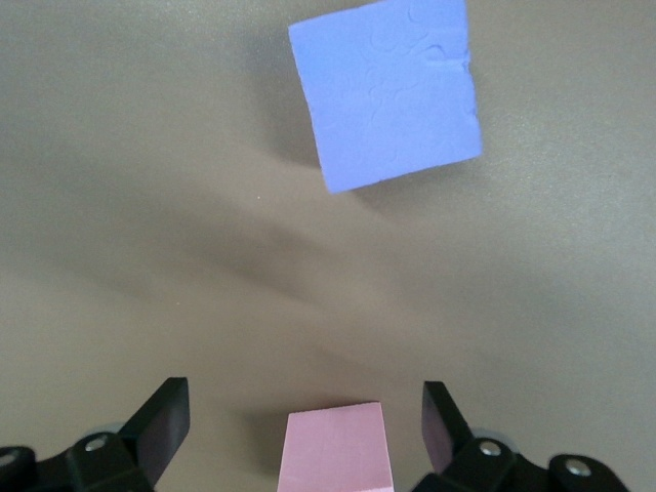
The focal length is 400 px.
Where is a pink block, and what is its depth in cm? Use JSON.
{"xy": [335, 446], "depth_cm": 22.4}
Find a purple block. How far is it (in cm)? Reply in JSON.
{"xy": [383, 66], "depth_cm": 13.6}
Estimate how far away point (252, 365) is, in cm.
24.3
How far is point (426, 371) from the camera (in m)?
0.244
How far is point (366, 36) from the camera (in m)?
0.133
